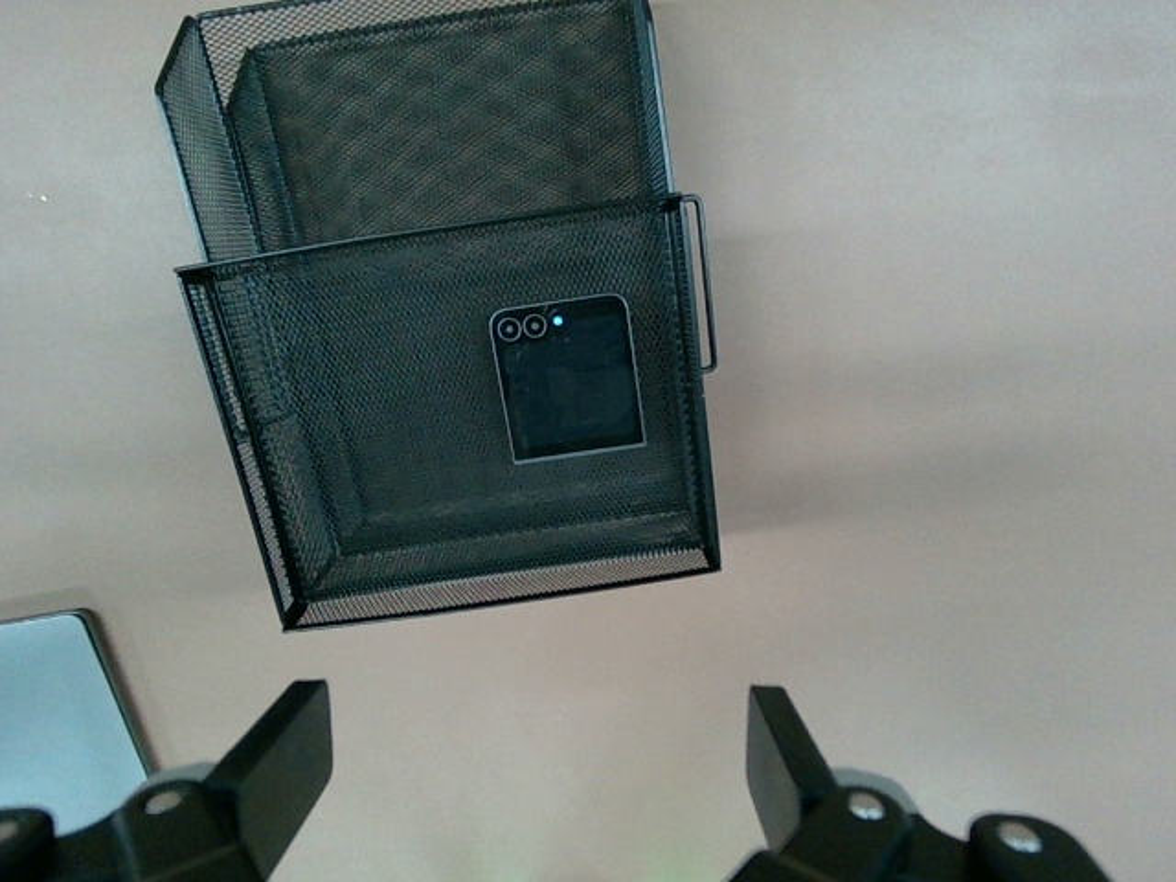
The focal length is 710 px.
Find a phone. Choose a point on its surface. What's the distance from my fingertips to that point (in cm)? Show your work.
Where the fingertips would meet: pixel (545, 702), depth ~ 16.4 cm
Phone: pixel (565, 359), depth ~ 36.5 cm
Ahead = object depth - fingertip depth = 36.5 - 16.4 = 20.1 cm
Right of the fingertips ~ -0.3 cm
Down from the fingertips ~ -10.3 cm
Total distance = sqrt(ahead**2 + right**2 + down**2) = sqrt(20.1**2 + (-0.3)**2 + (-10.3)**2) = 22.6 cm
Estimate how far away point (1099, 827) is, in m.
0.634
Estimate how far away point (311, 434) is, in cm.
45.4
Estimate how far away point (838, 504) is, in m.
0.543
